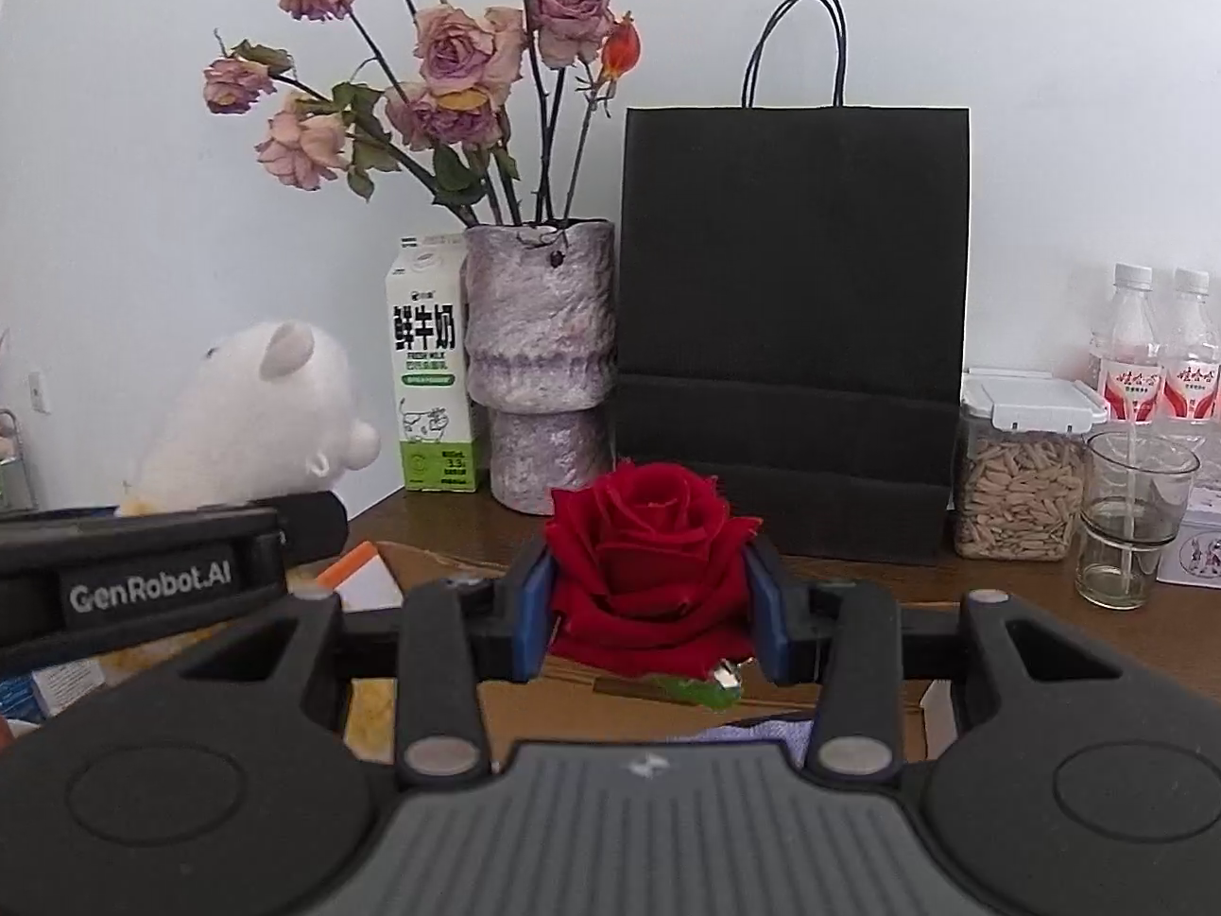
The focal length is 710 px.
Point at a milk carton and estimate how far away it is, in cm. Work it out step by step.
Location: (429, 390)
Edges: (423, 236), (442, 491)
Apparent span = sqrt((442 - 423)**2 + (491 - 236)**2) = 256 px
Actual span ~ 23.2 cm
Depth = focal length * actual span / apparent span = 710 * 23.2 / 256 = 64.3 cm
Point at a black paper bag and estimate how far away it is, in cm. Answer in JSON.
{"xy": [792, 324], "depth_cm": 48.3}
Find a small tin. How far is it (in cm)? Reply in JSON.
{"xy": [1216, 539], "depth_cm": 38.4}
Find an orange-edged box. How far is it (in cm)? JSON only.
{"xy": [359, 576], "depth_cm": 35.0}
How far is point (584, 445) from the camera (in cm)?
57.9
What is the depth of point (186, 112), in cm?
75.0
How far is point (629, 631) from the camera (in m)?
0.117
